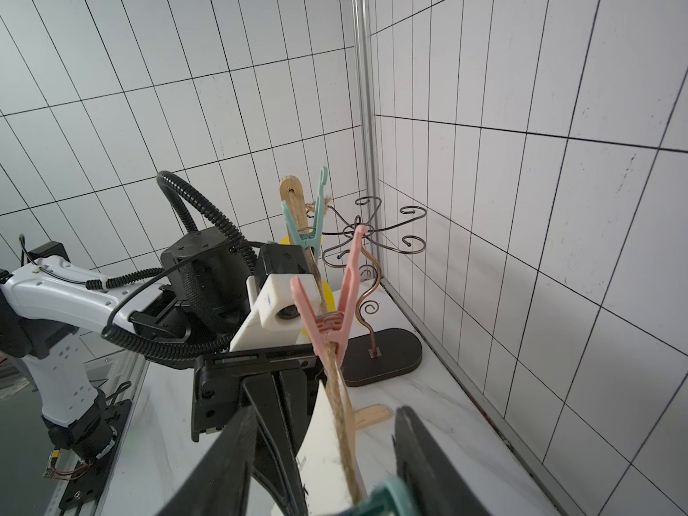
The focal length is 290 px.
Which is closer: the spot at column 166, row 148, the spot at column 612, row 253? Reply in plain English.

The spot at column 612, row 253 is closer.

